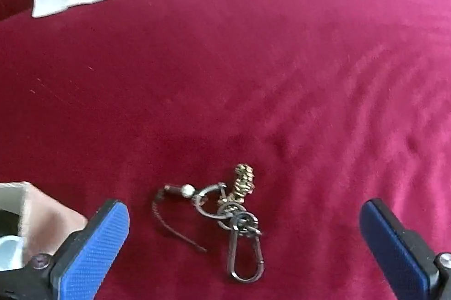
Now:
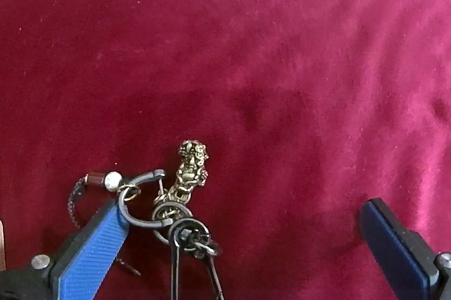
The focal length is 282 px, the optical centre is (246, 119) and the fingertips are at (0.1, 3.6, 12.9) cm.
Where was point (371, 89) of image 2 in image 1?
[362, 131]
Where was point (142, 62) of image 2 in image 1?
[200, 108]
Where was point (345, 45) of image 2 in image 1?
[345, 99]
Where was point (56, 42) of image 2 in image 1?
[125, 86]
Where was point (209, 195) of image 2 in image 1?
[254, 200]
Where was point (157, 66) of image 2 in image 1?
[212, 112]
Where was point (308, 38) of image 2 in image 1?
[319, 94]
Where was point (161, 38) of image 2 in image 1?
[213, 91]
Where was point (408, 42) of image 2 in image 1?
[392, 95]
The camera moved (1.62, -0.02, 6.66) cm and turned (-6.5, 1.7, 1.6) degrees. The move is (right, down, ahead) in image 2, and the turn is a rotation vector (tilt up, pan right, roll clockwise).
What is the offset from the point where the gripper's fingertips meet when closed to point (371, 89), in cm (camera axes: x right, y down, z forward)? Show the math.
In image 1: (362, 131)
Lens distortion: too large to triangulate
Depth: about 13.7 cm
Right of the camera: about 6.5 cm
Down from the camera: about -1.6 cm
Offset = (right, down, depth) - fingertips = (6.5, -1.6, 13.7) - (0.1, 3.6, 12.9) = (6.4, -5.2, 0.8) cm
Would the fingertips close on that exact spot? no
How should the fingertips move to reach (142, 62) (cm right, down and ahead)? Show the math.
In image 1: (200, 108)
Lens distortion: too large to triangulate
Depth: about 14.0 cm
Right of the camera: about -5.5 cm
Down from the camera: about -3.0 cm
Offset = (right, down, depth) - fingertips = (-5.5, -3.0, 14.0) - (0.1, 3.6, 12.9) = (-5.6, -6.6, 1.1) cm
Would the fingertips close on that exact spot? no
